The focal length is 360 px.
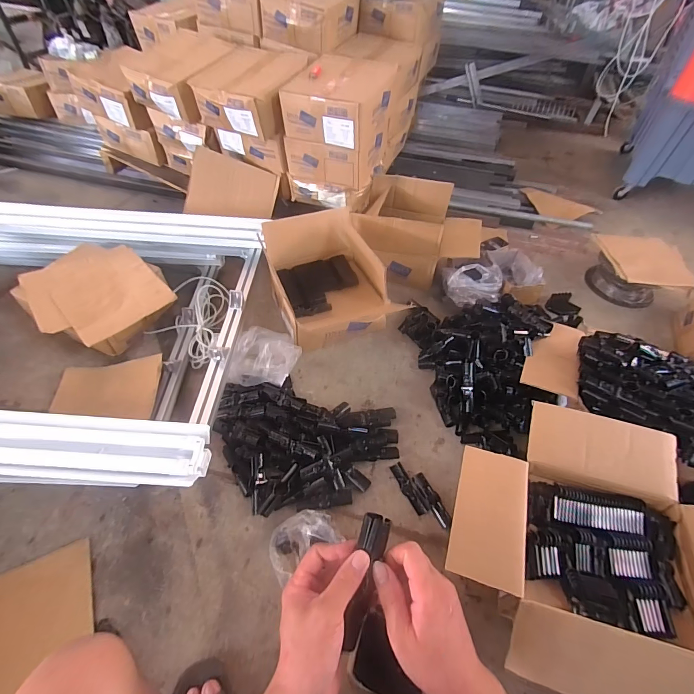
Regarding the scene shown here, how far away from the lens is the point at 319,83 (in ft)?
3.86

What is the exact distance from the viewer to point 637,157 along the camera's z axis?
6.096ft

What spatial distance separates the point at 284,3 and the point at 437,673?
6.341 feet

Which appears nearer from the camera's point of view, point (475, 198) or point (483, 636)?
point (483, 636)

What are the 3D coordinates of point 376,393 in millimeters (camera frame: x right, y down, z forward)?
(85, 135, 1054)

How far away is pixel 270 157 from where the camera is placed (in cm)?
132.1

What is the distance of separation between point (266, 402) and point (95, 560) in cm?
48.4

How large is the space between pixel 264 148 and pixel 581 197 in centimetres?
166.2

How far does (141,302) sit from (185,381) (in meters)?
0.26

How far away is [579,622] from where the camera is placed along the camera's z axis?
61.1 centimetres

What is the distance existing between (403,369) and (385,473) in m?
0.33

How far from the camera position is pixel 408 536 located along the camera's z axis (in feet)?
2.69

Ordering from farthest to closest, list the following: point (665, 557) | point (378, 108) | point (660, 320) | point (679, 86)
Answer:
point (679, 86), point (660, 320), point (378, 108), point (665, 557)

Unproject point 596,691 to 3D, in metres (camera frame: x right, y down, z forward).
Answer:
(0.409, 0.566, 0.598)

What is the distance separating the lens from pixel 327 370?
110.2cm

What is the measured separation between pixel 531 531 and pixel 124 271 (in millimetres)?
1290

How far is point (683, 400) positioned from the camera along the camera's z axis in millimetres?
842

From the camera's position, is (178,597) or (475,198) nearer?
(178,597)

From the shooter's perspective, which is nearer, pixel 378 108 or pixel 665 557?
pixel 665 557

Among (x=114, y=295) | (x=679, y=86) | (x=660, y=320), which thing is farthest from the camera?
(x=679, y=86)

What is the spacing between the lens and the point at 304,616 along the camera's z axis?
1.154 ft

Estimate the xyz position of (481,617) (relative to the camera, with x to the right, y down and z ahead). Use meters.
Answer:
(0.271, 0.546, 0.735)

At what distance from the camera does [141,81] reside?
4.209ft
